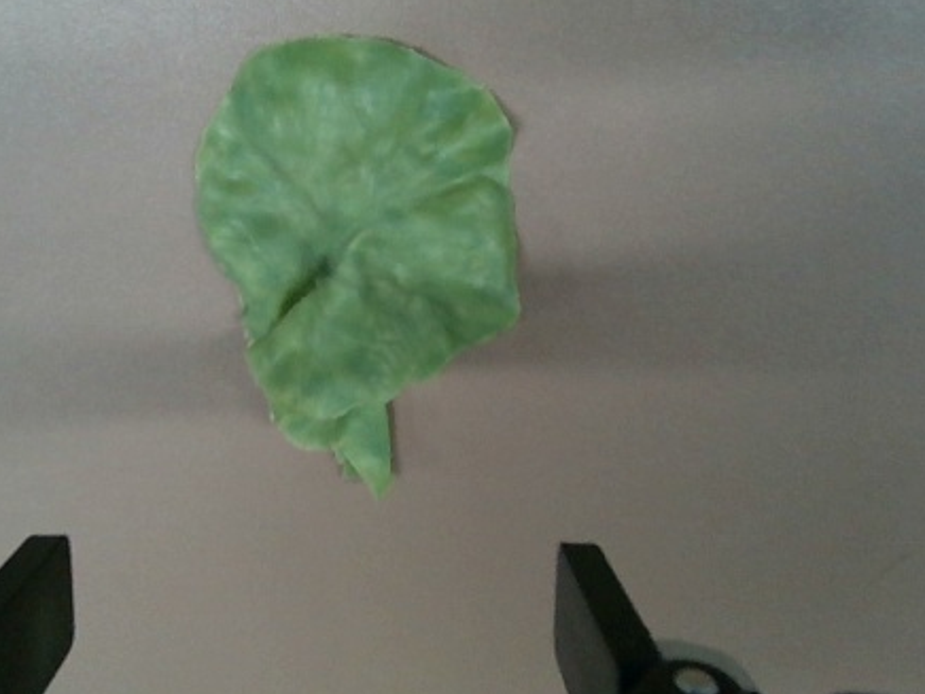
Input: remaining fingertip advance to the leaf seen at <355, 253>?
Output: Around 9.6 cm forward.
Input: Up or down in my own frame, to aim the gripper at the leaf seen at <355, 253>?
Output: Go up.
